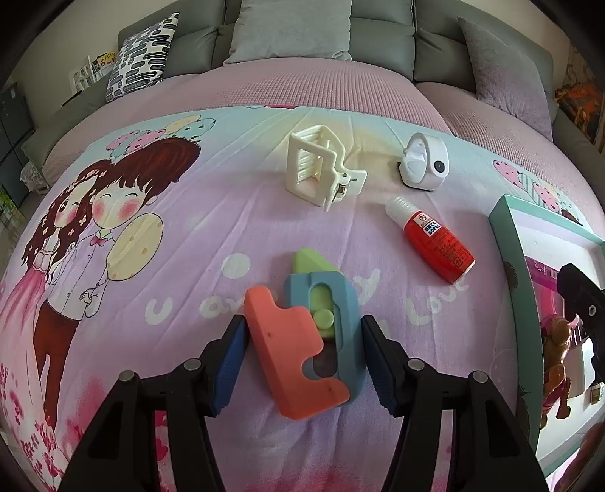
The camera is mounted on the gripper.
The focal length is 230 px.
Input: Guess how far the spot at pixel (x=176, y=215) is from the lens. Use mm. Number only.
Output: 166
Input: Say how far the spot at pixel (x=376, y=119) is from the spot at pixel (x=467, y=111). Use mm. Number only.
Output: 343
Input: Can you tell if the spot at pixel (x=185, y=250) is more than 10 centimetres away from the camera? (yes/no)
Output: Yes
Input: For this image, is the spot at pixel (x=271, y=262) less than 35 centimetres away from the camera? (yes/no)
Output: Yes
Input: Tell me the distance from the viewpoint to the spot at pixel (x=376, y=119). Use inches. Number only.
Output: 9.8
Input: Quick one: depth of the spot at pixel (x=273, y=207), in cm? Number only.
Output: 16.5
